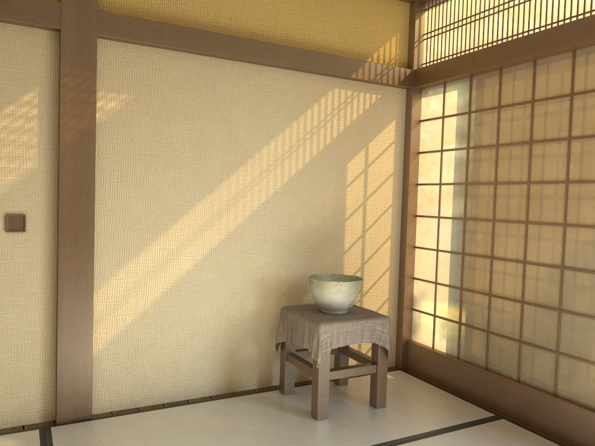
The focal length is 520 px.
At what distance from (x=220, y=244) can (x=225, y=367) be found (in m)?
0.83

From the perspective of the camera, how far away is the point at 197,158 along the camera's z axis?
331cm

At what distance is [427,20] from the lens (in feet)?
13.1

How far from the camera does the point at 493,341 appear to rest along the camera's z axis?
3436 millimetres

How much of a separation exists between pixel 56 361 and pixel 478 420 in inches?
100

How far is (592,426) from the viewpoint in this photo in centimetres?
279

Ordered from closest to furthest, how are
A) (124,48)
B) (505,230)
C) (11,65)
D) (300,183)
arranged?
(11,65) < (124,48) < (505,230) < (300,183)

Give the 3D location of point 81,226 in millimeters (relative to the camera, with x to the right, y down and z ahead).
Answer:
(-1232, 18, 2940)

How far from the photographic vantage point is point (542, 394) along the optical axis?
3.05 metres

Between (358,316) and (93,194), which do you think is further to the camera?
(358,316)

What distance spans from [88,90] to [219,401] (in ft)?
6.77

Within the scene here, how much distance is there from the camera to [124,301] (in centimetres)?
315

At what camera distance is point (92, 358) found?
3007 millimetres

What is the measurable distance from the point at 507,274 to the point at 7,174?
10.0ft

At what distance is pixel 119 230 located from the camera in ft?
10.2

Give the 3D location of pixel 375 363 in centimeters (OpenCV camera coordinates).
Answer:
(50, 90, 330)

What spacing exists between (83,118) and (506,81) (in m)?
2.63

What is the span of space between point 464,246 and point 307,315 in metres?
1.26

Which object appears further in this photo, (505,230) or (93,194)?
(505,230)

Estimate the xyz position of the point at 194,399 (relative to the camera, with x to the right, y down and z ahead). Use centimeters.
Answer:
(-67, 116, 337)

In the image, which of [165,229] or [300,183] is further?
[300,183]

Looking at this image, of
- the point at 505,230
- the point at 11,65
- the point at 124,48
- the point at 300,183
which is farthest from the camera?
the point at 300,183

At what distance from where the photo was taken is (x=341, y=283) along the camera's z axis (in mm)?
3208
